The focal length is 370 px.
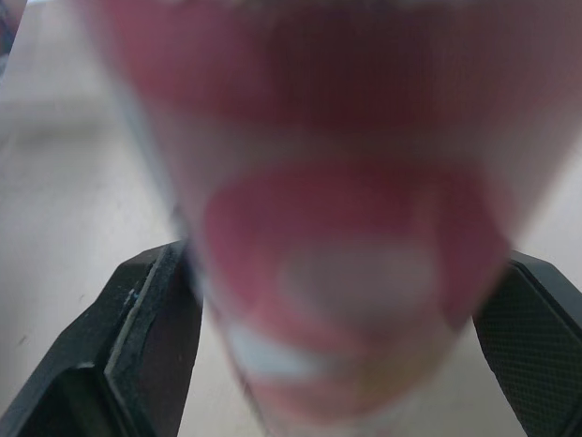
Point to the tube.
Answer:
(340,227)

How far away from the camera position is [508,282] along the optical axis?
74mm

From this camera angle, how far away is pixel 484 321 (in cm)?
8.2

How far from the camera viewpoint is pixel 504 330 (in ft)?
0.248

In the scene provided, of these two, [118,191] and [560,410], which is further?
[118,191]

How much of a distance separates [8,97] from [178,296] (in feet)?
1.177

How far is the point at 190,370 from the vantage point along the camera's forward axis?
76mm

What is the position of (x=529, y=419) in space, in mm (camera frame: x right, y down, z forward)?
(46, 39, 69)

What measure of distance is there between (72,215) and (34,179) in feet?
0.183

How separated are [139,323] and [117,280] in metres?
0.012

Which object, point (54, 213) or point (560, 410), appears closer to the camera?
point (560, 410)

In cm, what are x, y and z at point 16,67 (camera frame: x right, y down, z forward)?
(-27.4, -15.0, 36.5)

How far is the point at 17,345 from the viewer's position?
0.501 feet

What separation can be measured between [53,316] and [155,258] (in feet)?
0.399

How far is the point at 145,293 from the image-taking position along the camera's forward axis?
6.6 centimetres

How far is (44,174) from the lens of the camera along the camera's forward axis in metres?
0.238

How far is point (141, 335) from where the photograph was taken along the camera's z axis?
0.195 feet
